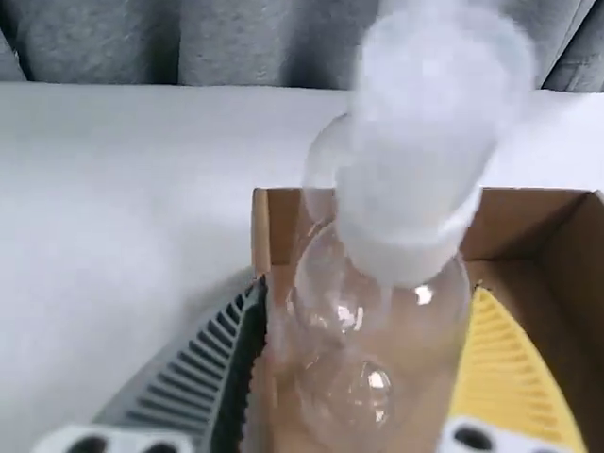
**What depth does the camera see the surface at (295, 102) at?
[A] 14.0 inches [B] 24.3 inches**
[A] 14.0 inches

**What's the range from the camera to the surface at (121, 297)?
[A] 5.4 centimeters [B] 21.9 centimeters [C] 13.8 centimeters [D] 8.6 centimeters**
[B] 21.9 centimeters

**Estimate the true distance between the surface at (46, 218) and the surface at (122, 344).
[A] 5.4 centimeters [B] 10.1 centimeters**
[B] 10.1 centimeters

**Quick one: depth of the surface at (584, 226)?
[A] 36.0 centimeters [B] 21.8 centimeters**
[B] 21.8 centimeters

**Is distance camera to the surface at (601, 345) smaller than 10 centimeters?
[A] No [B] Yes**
[A] No

